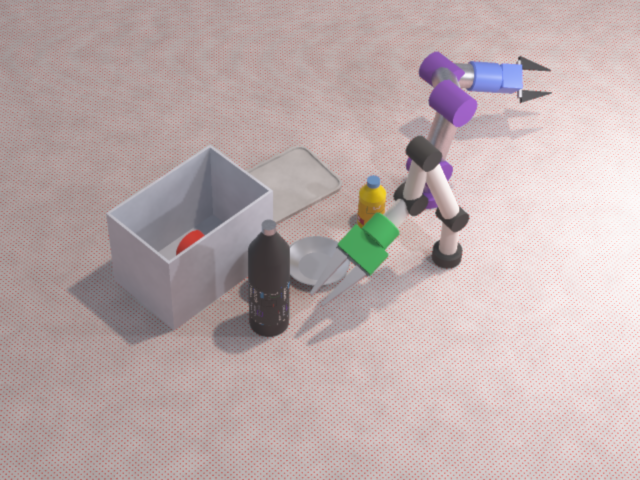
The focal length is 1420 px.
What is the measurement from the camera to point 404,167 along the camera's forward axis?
343.8 centimetres

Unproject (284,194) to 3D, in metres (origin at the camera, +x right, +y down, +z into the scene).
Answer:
(-0.084, -0.108, 3.363)

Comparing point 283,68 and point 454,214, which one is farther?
point 283,68

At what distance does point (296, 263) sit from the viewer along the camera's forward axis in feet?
10.542

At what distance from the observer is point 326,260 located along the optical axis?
3.225 meters

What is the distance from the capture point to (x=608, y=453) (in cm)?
289.7

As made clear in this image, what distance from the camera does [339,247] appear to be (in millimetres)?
3021

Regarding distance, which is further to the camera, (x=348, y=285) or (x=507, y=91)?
(x=507, y=91)

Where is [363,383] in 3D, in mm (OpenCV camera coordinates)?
(92, 303, 3000)

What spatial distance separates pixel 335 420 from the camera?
2.935m

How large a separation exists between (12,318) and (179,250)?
392mm

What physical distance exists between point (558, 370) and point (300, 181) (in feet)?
2.569

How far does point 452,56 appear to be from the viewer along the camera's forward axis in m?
3.719

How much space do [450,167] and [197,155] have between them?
594 mm

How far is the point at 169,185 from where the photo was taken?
10.231 feet

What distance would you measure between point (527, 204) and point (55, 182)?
3.683 feet
